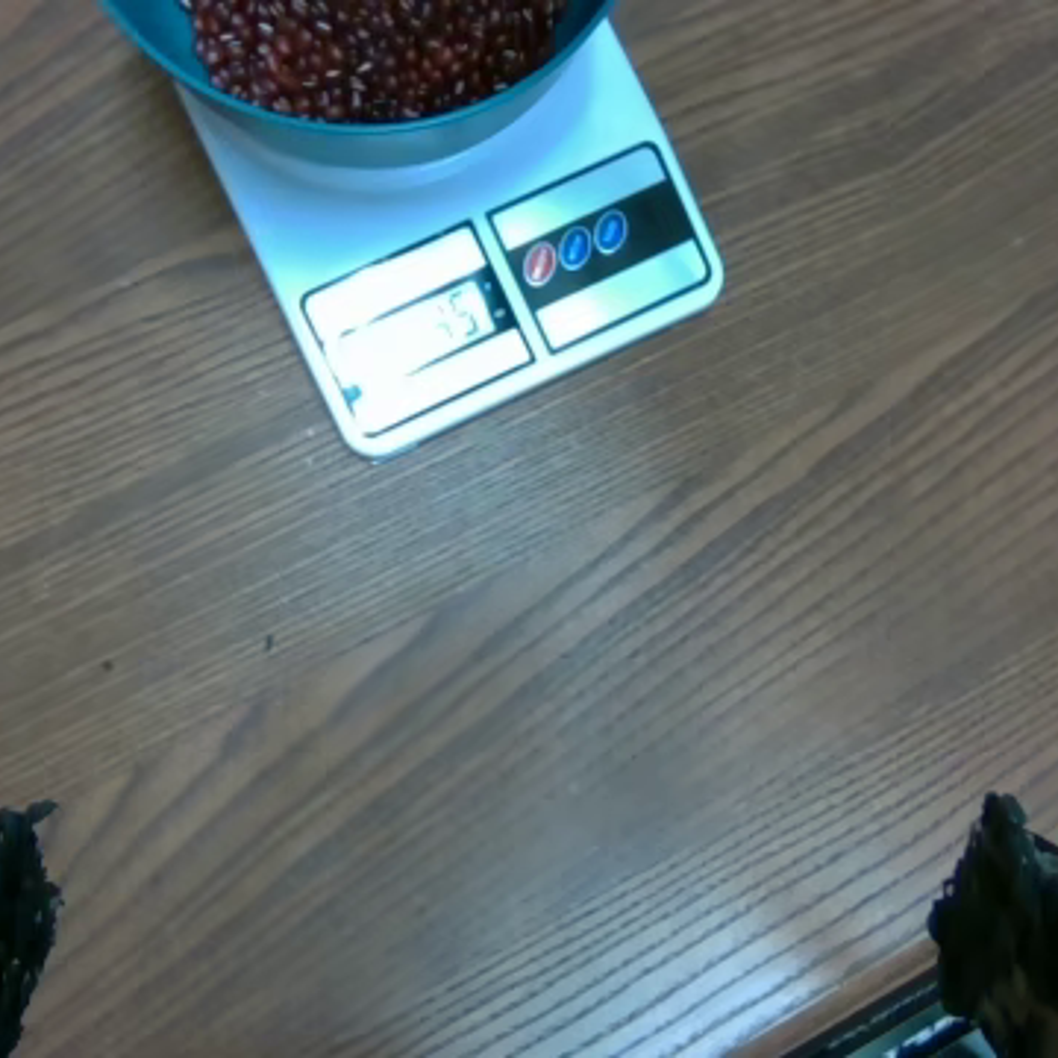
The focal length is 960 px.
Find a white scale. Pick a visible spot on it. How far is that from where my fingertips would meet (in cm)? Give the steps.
Where the fingertips would meet: at (507, 869), depth ≈ 9.5 cm
White scale: at (471, 268), depth ≈ 34.0 cm
Ahead = object depth - fingertip depth = 34.0 - 9.5 = 24.5 cm
Right of the fingertips ≈ -1.5 cm
Down from the fingertips ≈ -12.7 cm
Distance = √(ahead² + right² + down²) = √(24.5² + (-1.5)² + (-12.7)²) = 27.6 cm
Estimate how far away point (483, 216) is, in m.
0.340
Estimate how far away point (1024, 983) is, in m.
0.086
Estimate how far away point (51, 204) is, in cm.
35.1
